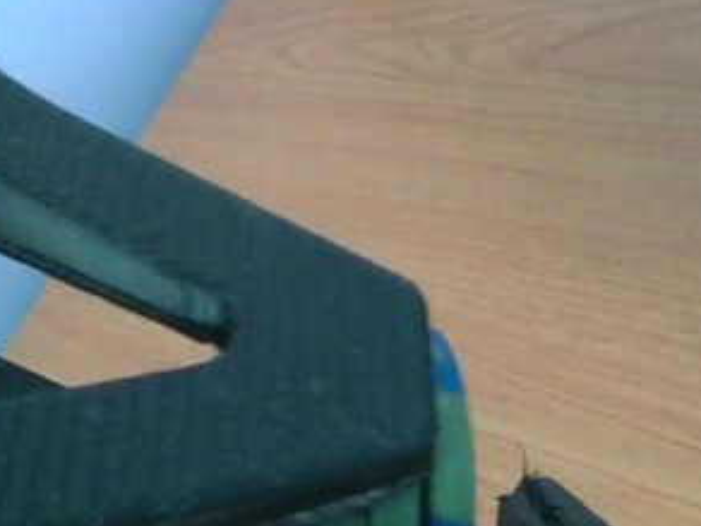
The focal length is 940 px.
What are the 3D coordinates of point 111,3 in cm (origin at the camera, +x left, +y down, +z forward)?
(18.5, -20.1, 70.4)

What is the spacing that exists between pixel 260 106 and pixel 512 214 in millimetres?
231

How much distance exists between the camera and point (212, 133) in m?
0.623

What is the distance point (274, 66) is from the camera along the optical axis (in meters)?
0.621

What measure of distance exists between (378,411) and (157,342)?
0.488m

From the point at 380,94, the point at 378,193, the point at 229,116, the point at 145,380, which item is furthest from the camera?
the point at 229,116

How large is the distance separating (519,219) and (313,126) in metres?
0.173

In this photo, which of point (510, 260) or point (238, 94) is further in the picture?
point (238, 94)

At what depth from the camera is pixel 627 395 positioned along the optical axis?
1.168ft

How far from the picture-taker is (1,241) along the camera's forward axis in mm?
71

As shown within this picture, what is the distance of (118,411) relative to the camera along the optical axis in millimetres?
58

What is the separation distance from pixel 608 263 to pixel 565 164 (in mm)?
59

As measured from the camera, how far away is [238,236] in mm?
69

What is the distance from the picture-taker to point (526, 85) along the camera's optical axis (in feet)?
1.538

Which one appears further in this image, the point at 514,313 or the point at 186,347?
the point at 186,347

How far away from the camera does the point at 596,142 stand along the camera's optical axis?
0.425 metres

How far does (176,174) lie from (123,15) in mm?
688

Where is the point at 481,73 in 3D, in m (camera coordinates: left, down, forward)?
(-0.067, -0.099, 0.492)

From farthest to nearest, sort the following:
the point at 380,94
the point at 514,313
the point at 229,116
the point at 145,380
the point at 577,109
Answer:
the point at 229,116
the point at 380,94
the point at 577,109
the point at 514,313
the point at 145,380

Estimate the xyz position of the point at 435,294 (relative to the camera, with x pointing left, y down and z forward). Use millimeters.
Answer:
(-37, 13, 434)

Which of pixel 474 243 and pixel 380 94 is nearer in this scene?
pixel 474 243

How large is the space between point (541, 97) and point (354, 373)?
413 mm

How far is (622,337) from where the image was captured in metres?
0.369
